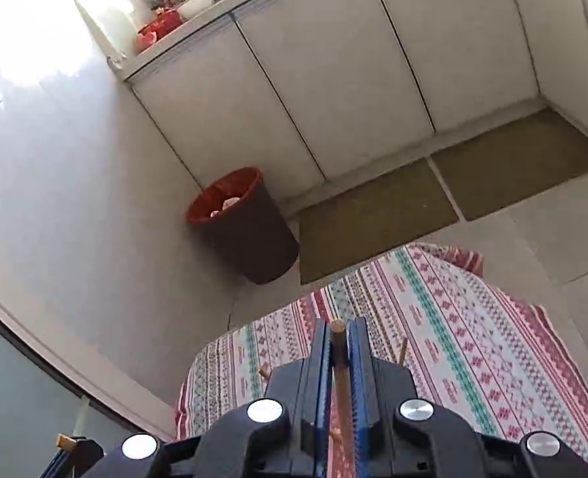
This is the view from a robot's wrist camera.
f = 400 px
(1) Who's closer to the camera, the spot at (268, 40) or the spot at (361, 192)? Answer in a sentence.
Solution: When the spot at (268, 40) and the spot at (361, 192) are compared by distance to the camera, the closer is the spot at (268, 40).
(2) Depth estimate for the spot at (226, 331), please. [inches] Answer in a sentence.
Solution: The photo places the spot at (226, 331) at a depth of 47.8 in.
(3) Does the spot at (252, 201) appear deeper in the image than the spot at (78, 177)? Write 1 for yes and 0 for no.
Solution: 1
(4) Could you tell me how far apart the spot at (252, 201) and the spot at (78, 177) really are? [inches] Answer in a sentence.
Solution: Going straight from the spot at (252, 201) to the spot at (78, 177) covers 19.5 in.
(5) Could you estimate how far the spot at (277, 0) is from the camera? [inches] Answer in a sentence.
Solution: The z-distance from the camera to the spot at (277, 0) is 39.9 in.
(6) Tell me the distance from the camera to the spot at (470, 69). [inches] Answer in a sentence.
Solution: Judging by eye, the spot at (470, 69) is 43.8 in from the camera.
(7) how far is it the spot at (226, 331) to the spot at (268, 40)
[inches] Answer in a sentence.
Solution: The distance separating the spot at (226, 331) and the spot at (268, 40) is roughly 34.7 in.
